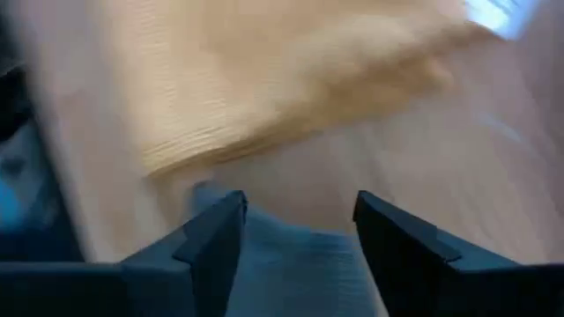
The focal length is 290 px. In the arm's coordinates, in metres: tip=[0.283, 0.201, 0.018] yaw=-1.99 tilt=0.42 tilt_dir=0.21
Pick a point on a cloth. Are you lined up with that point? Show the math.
Cloth: at (245, 73)
Going straight down, the gripper lands at: (322, 192)
Gap right in the image ≈ -0.044 m
Gap up in the image ≈ 0.067 m
Image right, in the arm's axes = (cos(yaw), sin(yaw)) = (cos(-1.99), sin(-1.99)) = (-0.407, -0.913)
Image up, in the arm's axes = (-sin(yaw), cos(yaw)) = (0.913, -0.407)
Move = gap right × image right + gap up × image up = -0.044 × (-0.407, -0.913) + 0.067 × (0.913, -0.407) = (0.079, 0.013) m
Goal = tip + move = (0.283, 0.201) + (0.079, 0.013) = (0.362, 0.214) m
Length of the move = √(0.079² + 0.013²) = 0.080 m
Lined up (within 0.02 m)? 0.080 ≥ 0.02, so no
